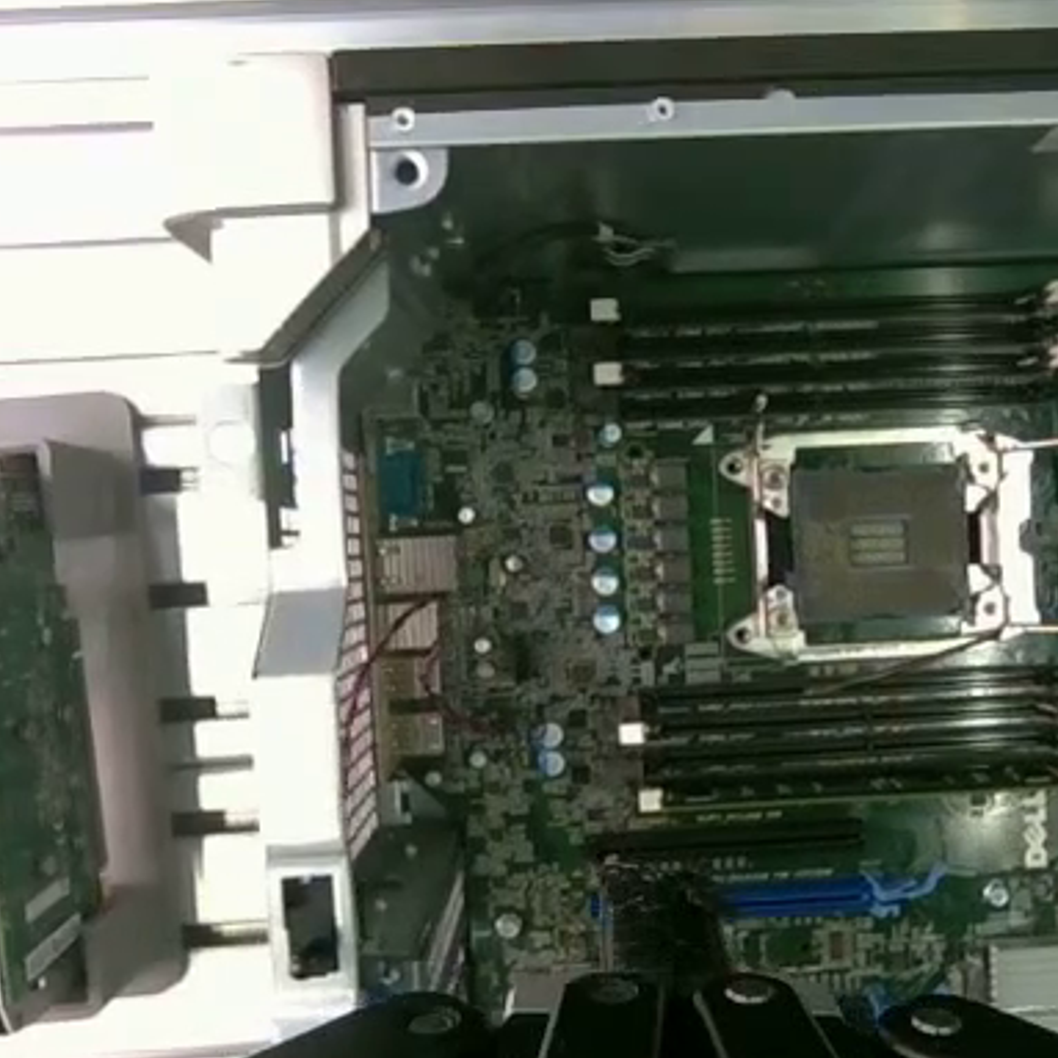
Looking at the picture, what's the actual width of the square processor socket at column 879, row 534 in centimeters?
5.8

